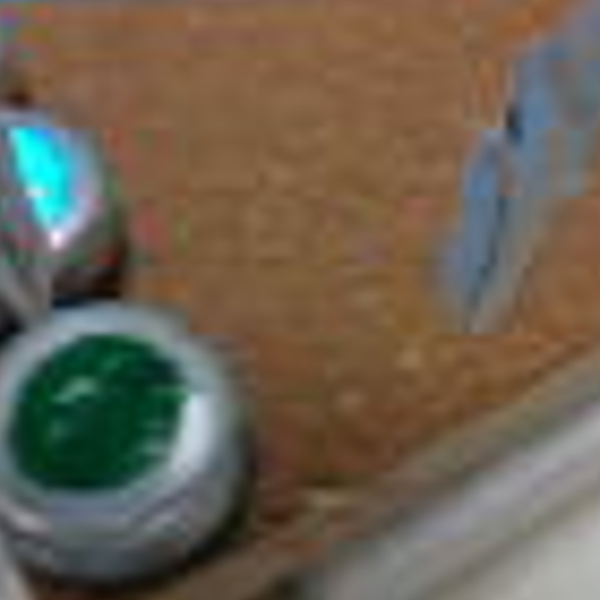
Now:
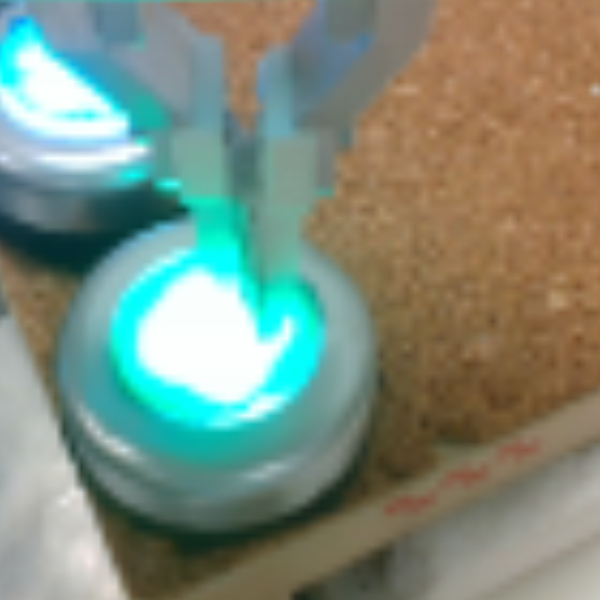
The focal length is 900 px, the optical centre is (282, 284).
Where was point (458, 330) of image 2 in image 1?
[327, 389]
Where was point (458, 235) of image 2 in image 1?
[327, 305]
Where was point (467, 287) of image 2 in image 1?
[332, 352]
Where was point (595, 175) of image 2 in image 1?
[443, 244]
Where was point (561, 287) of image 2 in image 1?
[414, 346]
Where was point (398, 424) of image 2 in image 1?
[275, 475]
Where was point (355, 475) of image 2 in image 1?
[239, 523]
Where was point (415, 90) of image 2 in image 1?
[290, 176]
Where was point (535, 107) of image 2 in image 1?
[392, 184]
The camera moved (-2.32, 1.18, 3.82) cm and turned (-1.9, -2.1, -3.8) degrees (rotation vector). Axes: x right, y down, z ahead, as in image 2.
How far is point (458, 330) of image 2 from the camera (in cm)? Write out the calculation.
Match in image 1: (327, 389)
Lens distortion: small
With the camera's turn undone = (327, 389) rotated by (1.9, 2.1, 3.8) degrees = (354, 363)
Shift in x = 354 - 458 = -104 px
Pixels from centre = 354 - 282 = 72 px
Depth = (focal length · move right - pixels from centre · move ahead) / shift = (900 · (-2.32) - 72 · 3.82) / (-104) = (-2088 - 275.04) / (-104) = -2363.04 / (-104) = 22.7 cm
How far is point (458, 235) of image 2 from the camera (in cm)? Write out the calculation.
Match in image 1: (327, 305)
Lens distortion: small
With the camera's turn undone = (327, 305) rotated by (1.9, 2.1, 3.8) degrees = (360, 279)
Shift in x = 360 - 458 = -98 px
Pixels from centre = 360 - 282 = 78 px
Depth = (focal length · move right - pixels from centre · move ahead) / shift = (900 · (-2.32) - 78 · 3.82) / (-98) = (-2088 - 297.96) / (-98) = -2385.96 / (-98) = 24.3 cm
